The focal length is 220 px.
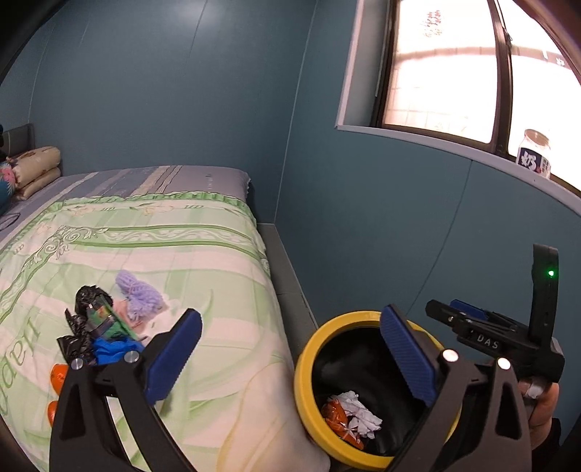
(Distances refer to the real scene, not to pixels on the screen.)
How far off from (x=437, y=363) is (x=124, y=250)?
1.984 feet

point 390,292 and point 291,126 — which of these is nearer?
point 390,292

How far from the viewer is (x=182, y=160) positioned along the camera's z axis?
4.847 feet

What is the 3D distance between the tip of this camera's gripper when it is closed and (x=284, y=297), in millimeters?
1056

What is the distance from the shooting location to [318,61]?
40.34 inches

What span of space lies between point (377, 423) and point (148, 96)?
2111 mm

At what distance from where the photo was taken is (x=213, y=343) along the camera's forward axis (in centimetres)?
28.4

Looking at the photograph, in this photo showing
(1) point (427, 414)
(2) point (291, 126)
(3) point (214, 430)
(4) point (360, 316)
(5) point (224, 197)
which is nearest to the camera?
(1) point (427, 414)

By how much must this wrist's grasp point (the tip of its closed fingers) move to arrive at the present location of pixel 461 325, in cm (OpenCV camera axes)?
(15.2, 3.6, 1.6)

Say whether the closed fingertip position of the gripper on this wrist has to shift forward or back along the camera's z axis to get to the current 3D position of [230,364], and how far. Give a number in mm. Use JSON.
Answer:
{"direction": "forward", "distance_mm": 131}

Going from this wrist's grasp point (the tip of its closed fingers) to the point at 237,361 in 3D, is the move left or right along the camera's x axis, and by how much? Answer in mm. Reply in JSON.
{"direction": "left", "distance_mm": 72}

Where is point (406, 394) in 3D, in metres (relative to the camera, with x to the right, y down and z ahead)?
(0.232, 0.296, 0.329)

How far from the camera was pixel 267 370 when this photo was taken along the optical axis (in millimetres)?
277

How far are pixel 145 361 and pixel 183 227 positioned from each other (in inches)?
21.47

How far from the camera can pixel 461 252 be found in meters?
0.352

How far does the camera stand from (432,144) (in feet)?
1.327

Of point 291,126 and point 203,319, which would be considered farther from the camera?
point 291,126

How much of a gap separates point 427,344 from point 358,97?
1.041 metres

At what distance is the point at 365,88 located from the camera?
783mm

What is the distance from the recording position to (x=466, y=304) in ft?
0.701

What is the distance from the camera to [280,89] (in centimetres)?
137.1

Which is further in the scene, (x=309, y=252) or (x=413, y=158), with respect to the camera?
(x=309, y=252)

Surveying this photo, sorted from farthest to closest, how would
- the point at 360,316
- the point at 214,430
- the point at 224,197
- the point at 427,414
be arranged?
the point at 224,197 → the point at 360,316 → the point at 214,430 → the point at 427,414

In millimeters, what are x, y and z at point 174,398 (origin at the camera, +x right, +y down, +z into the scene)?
(-141, 185, 198)

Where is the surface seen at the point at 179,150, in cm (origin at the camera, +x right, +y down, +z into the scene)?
(-84.2, -73.0, 143.4)

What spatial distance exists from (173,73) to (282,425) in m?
1.940

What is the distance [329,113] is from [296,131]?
0.537 m
